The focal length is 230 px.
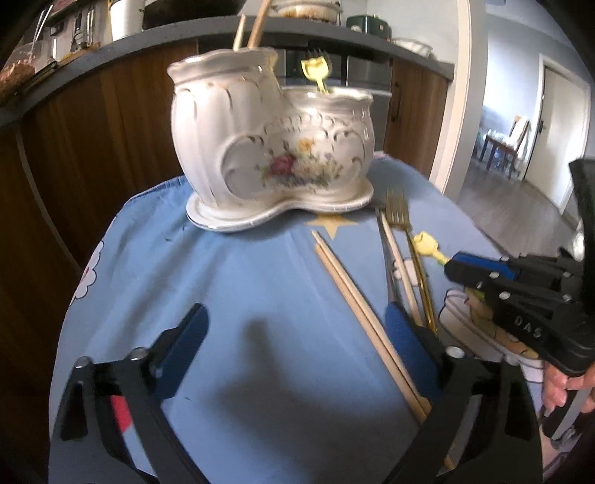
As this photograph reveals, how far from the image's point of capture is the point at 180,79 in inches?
4.38

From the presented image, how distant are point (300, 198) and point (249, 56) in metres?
0.129

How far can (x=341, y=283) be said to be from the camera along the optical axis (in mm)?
160

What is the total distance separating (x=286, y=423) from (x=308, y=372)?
0.033m

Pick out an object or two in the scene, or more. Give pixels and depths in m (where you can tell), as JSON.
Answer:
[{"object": "doorway", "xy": [555, 130]}, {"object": "counter", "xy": [113, 49]}, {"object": "white floral two-part ceramic holder", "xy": [272, 156], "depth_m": 0.157}]

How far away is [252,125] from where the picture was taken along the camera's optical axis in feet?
0.440

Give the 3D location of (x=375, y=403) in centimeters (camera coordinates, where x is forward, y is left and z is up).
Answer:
(9.7, -4.4, -8.7)

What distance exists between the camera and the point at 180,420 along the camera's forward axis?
85mm

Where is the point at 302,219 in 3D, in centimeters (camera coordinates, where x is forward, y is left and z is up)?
(21.9, -0.7, 2.4)

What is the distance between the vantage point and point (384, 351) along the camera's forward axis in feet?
0.390

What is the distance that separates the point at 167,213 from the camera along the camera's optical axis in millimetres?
217

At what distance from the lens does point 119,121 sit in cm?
32.1

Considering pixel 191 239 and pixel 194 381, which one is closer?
pixel 194 381

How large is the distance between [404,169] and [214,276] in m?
0.309

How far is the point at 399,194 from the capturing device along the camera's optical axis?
0.257 meters

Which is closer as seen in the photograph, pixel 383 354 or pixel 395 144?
pixel 383 354

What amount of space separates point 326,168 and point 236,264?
0.103 metres

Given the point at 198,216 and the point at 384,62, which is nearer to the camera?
the point at 198,216
